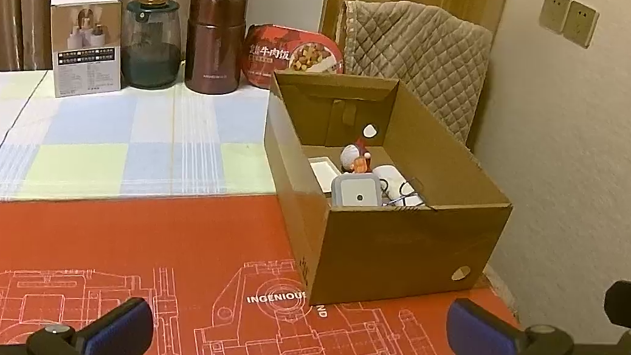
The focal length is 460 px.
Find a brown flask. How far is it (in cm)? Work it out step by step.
Pixel: (216, 40)
Edge pixels: (187, 38), (242, 44)
Size in the image = sqrt((242 - 187)^2 + (44 - 38)^2) = 55 px
True size: about 10.4 cm
Depth = focal length * true size / size in the image = 460 * 10.4 / 55 = 87.0 cm
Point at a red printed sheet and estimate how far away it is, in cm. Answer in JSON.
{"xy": [81, 267], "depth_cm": 46.1}
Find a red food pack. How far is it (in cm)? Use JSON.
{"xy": [294, 58], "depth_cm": 87.4}
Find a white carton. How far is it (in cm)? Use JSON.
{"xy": [87, 40], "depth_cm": 72.3}
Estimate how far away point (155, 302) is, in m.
0.444
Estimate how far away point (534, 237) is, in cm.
103.9
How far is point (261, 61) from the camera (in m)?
0.885
